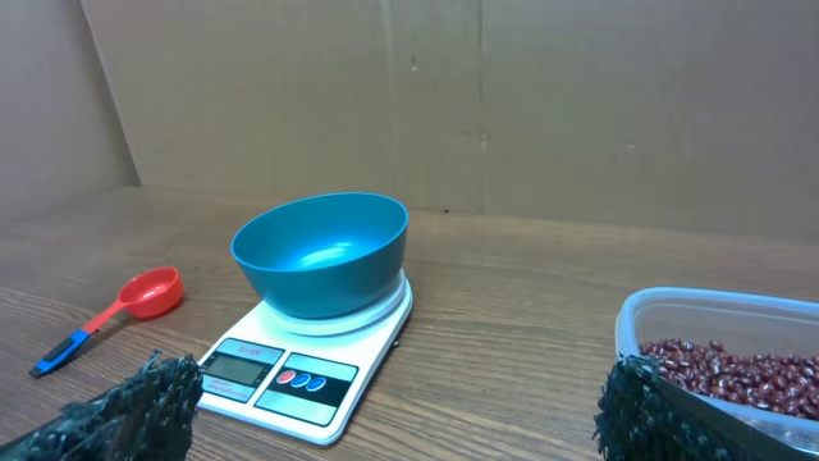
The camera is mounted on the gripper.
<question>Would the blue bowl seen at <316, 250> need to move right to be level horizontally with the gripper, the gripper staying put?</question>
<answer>yes</answer>
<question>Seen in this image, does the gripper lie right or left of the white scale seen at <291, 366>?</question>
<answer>right</answer>
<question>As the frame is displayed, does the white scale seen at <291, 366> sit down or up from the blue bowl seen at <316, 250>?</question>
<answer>down</answer>
